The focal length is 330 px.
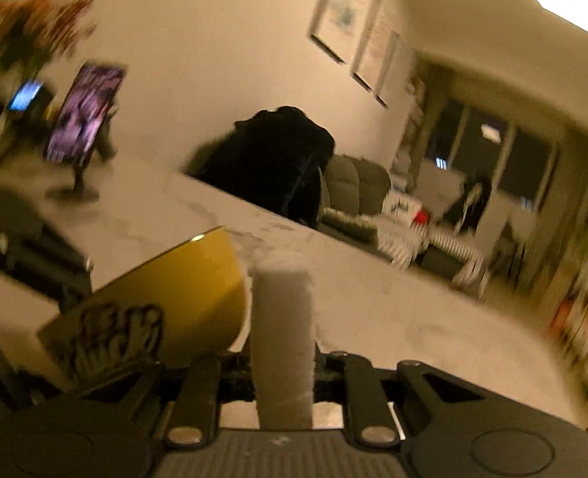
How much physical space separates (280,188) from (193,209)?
2.150ft

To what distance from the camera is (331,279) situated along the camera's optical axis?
0.448 metres

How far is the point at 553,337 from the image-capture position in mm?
2540

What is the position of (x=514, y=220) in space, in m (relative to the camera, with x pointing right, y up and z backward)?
(3.061, 0.298, -3.810)

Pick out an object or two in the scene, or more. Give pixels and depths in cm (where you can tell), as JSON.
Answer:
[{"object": "sponge", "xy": [282, 344]}, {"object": "dark-draped chair", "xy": [274, 163], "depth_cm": 116.8}, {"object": "stand", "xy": [78, 181], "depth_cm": 42.5}]

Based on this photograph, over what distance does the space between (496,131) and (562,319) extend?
2.589 m

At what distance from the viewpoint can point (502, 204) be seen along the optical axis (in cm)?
385.9

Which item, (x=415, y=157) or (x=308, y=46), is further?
(x=415, y=157)

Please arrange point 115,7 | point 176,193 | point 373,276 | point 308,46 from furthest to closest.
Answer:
point 308,46, point 115,7, point 176,193, point 373,276

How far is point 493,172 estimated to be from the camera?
3.870m

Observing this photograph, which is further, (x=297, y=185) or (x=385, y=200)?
(x=385, y=200)

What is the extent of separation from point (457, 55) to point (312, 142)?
304.1cm

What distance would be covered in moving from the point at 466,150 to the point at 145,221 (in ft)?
14.891

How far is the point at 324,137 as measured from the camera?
1.207m

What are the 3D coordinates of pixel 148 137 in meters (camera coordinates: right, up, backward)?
(-0.510, 0.367, -1.047)

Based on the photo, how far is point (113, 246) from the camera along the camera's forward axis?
35.1cm

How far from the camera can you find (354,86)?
2251 millimetres

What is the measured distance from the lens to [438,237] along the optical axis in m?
3.061
